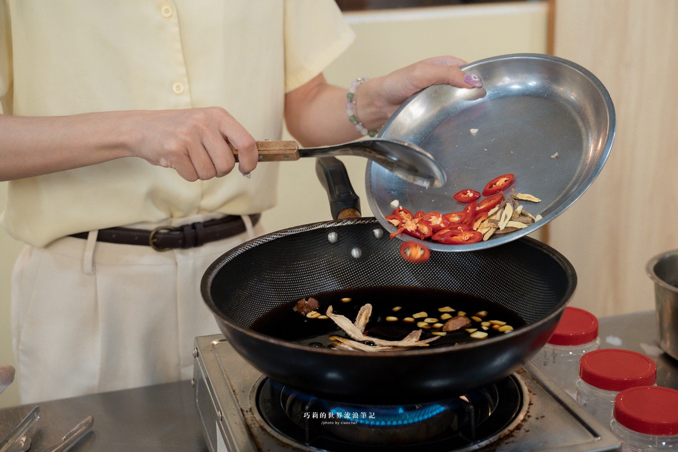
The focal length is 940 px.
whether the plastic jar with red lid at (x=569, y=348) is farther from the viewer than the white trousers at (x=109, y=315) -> no
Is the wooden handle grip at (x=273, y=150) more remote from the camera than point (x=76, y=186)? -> no
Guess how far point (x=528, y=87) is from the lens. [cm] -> 94.6 cm
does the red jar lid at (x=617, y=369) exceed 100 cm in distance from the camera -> no
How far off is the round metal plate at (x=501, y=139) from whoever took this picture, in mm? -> 935 mm
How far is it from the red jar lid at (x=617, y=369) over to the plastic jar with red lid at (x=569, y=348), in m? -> 0.083 m
